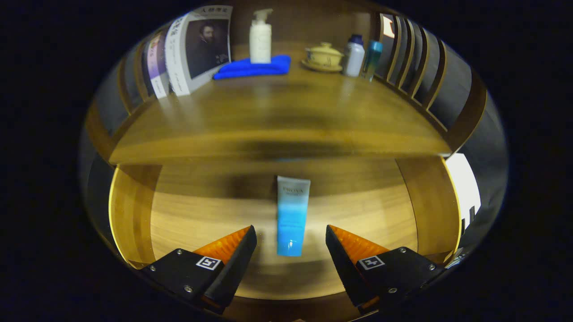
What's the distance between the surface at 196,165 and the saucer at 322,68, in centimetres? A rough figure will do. 32 centimetres.
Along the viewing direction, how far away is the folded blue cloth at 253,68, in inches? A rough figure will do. 8 inches.
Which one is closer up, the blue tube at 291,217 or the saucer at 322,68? The blue tube.
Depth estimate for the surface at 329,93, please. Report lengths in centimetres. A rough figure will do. 17 centimetres.
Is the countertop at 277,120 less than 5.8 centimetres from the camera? Nope.
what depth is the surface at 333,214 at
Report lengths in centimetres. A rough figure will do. 19 centimetres.
